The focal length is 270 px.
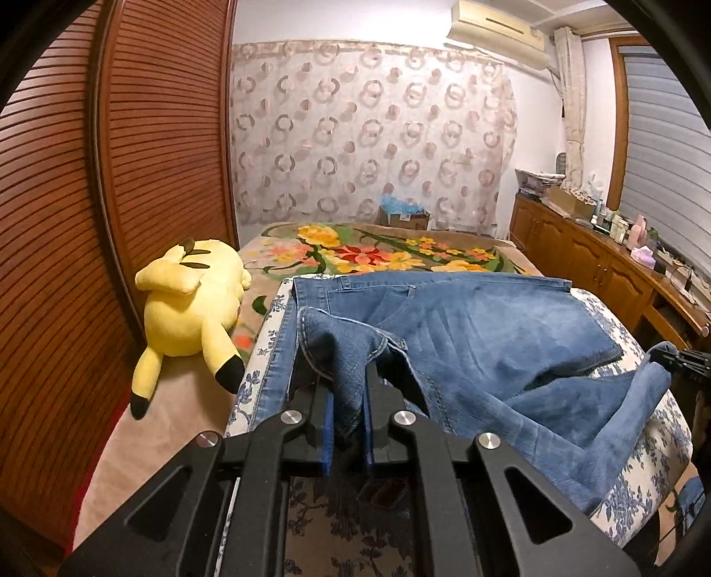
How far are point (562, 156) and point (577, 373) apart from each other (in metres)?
2.357

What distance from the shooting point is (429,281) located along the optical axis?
1.339 feet

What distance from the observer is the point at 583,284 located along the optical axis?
1.208 meters

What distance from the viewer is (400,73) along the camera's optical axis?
146.9 cm

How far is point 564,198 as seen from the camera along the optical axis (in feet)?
4.469

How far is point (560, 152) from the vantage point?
160.6 cm

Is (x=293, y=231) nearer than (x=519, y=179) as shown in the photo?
Yes

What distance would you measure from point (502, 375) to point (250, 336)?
0.537m

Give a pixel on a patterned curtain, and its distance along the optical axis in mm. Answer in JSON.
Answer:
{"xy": [373, 147], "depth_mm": 1781}

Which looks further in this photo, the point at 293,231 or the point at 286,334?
the point at 293,231

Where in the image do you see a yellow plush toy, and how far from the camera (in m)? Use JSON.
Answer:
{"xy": [191, 301], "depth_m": 0.479}

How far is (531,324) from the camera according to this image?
0.324 meters

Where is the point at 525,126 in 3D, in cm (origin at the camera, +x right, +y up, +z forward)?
(143.5, 139.2, 155.4)

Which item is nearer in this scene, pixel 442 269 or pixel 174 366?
pixel 174 366

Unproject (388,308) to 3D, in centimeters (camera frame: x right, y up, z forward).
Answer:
(5.1, -1.4, 35.4)

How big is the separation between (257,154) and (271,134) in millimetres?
189

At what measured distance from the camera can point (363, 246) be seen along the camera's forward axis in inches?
47.63

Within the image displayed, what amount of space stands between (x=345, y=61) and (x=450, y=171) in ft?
3.835

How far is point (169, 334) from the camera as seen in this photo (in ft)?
1.479
